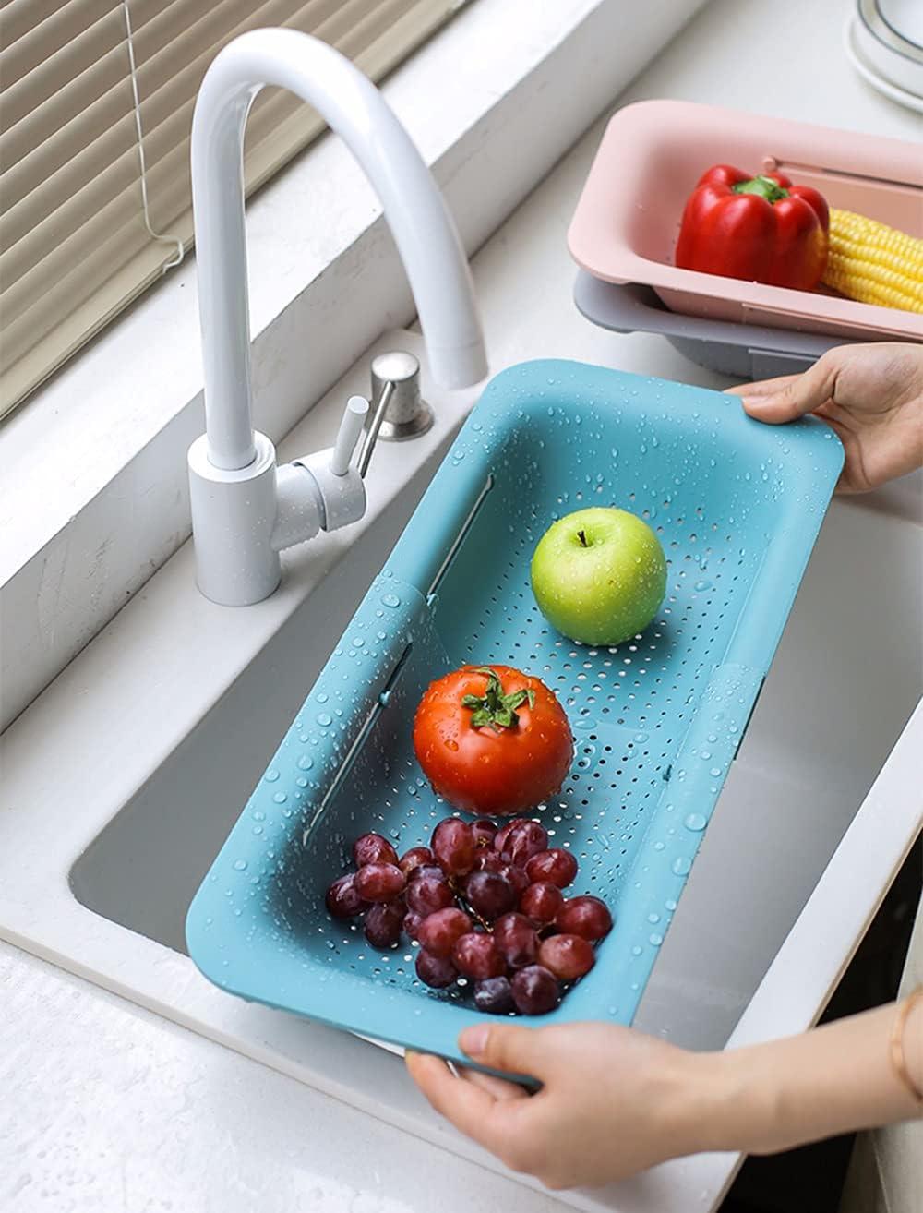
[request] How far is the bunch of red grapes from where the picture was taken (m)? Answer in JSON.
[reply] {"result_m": 1.09}
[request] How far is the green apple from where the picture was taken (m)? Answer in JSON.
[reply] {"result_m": 1.23}
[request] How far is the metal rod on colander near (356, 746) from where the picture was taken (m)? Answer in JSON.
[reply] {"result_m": 1.16}
